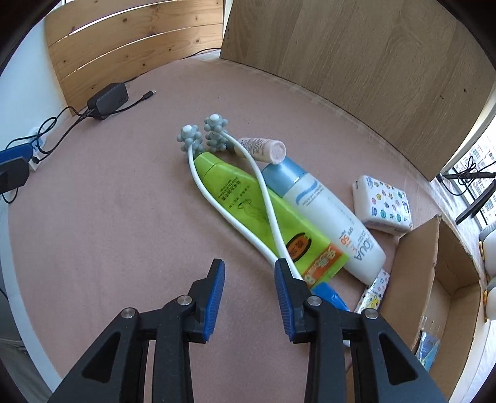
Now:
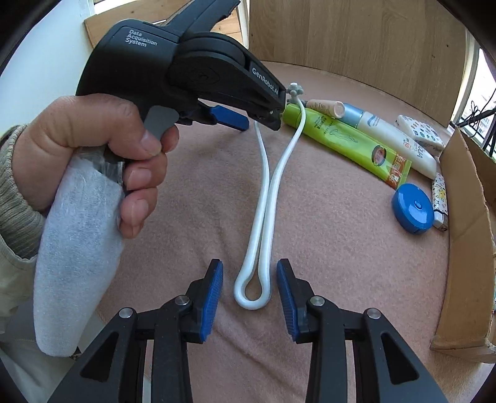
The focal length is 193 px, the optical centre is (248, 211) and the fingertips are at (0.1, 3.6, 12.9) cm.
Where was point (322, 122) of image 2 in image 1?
[231, 190]
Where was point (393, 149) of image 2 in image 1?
[326, 238]
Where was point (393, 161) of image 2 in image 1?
[318, 256]
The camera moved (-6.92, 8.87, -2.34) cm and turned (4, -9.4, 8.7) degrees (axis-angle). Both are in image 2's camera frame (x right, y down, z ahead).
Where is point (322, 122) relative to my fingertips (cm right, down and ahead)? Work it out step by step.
In image 1: (231, 190)
Lens distortion: too large to triangulate
Depth by eye ≈ 18.1 cm
Right of the camera ≈ 8.0 cm
Down from the camera ≈ -9.6 cm
Offset = (right, down, depth) − fingertips = (8.0, -9.6, 18.1) − (0.1, 3.6, 12.9) = (7.9, -13.2, 5.2) cm
Between the fingers? no
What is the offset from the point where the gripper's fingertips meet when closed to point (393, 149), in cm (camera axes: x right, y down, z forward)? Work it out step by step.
In image 1: (326, 238)
Lens distortion: too large to triangulate
Depth by eye ≈ 15.8 cm
Right of the camera ≈ 16.0 cm
Down from the camera ≈ -6.9 cm
Offset = (right, down, depth) − fingertips = (16.0, -6.9, 15.8) − (0.1, 3.6, 12.9) = (15.9, -10.5, 2.9) cm
Between the fingers? no
